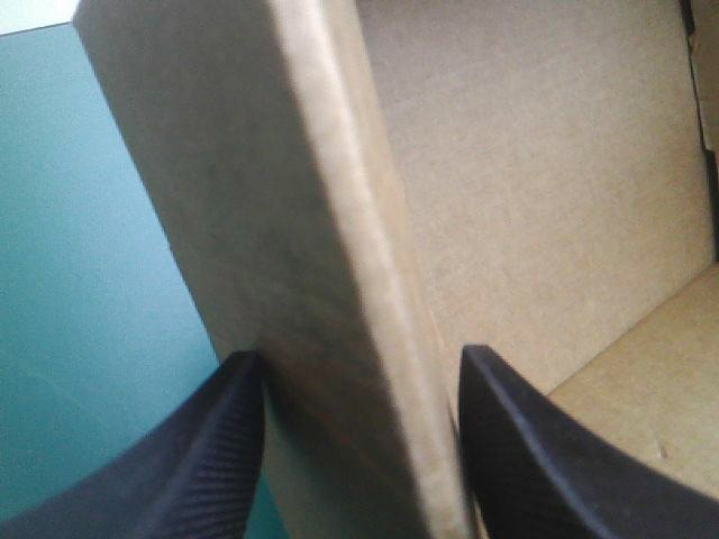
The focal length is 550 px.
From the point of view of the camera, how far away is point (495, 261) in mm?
216

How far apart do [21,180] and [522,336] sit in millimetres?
345

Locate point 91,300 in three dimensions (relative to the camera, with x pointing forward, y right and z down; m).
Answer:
(0.365, -0.172, 0.038)

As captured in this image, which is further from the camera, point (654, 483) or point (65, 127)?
point (65, 127)

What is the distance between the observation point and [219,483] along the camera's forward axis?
0.287 feet

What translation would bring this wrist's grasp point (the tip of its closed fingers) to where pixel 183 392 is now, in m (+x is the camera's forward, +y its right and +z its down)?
(0.239, -0.112, 0.065)

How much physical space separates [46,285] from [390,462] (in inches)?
13.34

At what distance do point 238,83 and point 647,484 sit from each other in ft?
0.249

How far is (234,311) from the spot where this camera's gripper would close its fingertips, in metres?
0.034

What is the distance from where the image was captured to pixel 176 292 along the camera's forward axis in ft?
1.248

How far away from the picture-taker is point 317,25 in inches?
2.80

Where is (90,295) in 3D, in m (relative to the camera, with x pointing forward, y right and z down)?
(0.366, -0.173, 0.035)

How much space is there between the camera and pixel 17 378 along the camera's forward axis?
339 mm

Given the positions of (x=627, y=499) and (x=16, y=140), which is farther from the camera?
(x=16, y=140)

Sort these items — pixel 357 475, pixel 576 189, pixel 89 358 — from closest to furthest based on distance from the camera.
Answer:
1. pixel 357 475
2. pixel 576 189
3. pixel 89 358

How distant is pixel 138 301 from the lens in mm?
372

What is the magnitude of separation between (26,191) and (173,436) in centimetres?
36.3

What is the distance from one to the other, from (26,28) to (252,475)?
445 mm

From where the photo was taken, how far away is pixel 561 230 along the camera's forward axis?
9.26 inches

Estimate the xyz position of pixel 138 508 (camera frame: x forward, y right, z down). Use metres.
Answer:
(0.065, -0.025, 0.031)

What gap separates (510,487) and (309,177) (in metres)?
0.056

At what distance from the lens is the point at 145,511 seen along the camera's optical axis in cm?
6.4

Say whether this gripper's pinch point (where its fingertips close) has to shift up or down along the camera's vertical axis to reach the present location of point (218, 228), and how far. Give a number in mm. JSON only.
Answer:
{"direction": "up", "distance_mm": 34}

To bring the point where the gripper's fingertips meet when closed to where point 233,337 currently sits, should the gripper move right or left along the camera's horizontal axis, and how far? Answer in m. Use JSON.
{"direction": "left", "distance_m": 0.032}

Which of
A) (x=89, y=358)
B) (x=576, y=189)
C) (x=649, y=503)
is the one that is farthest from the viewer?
(x=89, y=358)

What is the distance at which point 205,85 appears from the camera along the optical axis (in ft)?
0.302

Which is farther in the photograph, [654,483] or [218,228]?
[218,228]
